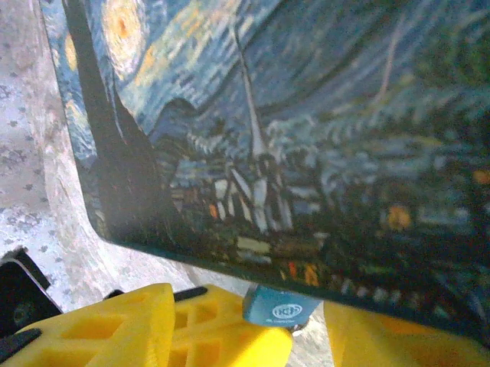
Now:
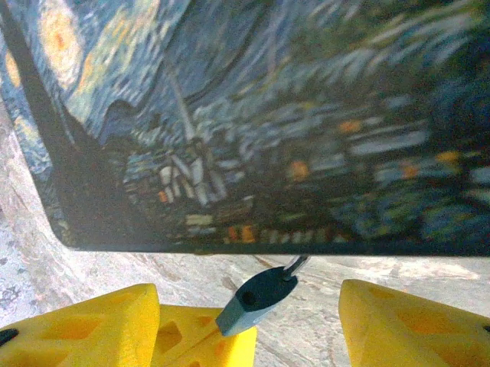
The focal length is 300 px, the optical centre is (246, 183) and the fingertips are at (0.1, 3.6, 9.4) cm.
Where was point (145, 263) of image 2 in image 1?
[179, 271]
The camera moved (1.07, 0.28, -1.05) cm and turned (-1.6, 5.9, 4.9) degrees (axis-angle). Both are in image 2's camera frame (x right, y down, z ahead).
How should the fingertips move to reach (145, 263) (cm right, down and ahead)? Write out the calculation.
In image 1: (179, 271)
Lens distortion: small
Corrected for the turn = (179, 271) rotated by (1.6, -5.9, -4.9) degrees = (154, 271)
Shift in x = 154 - 145 = 9 px, too small to triangulate
Depth by eye ~ 23.6 cm
Right of the camera = (x - centre x) * depth / focal length = (145 - 246) * 23.6 / 300 = -7.9 cm
Down from the camera = (y - centre y) * depth / focal length = (263 - 183) * 23.6 / 300 = 6.3 cm
Offset = (right, down, depth) - fingertips = (-7.9, 6.3, 23.6) - (0.1, 3.6, 9.4) = (-8.0, 2.7, 14.2) cm
Between the fingers? no
